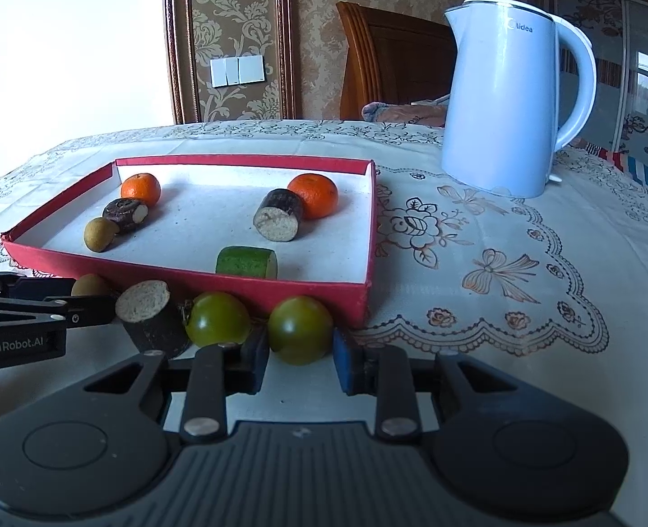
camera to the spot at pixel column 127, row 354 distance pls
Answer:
16.3 centimeters
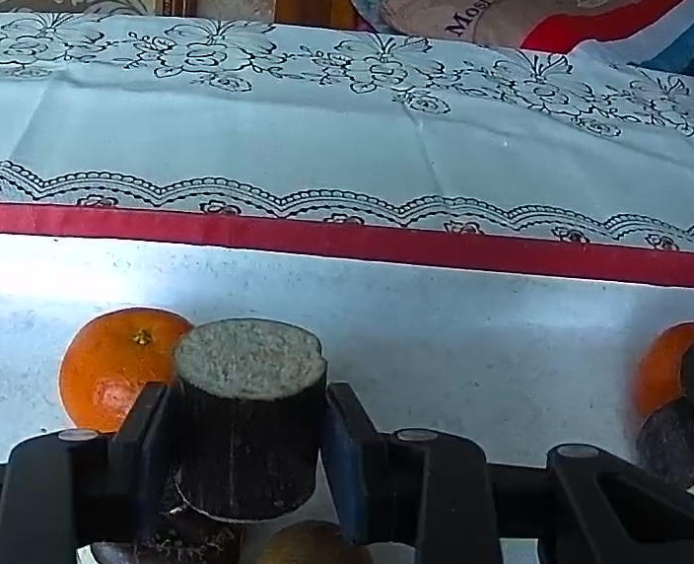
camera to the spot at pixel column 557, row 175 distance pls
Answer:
38.7 centimeters
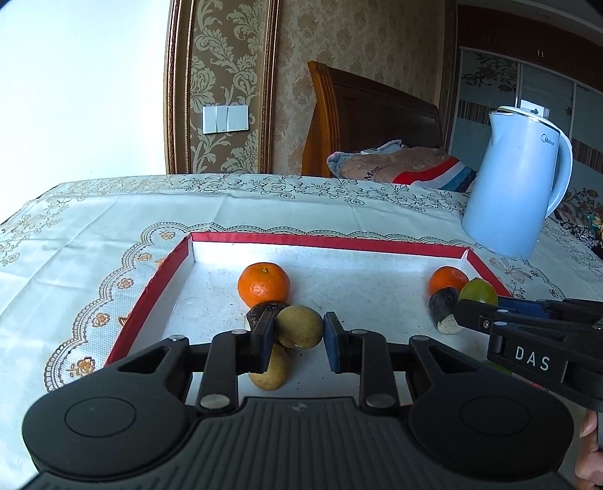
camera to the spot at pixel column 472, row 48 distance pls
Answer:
232.3 centimeters
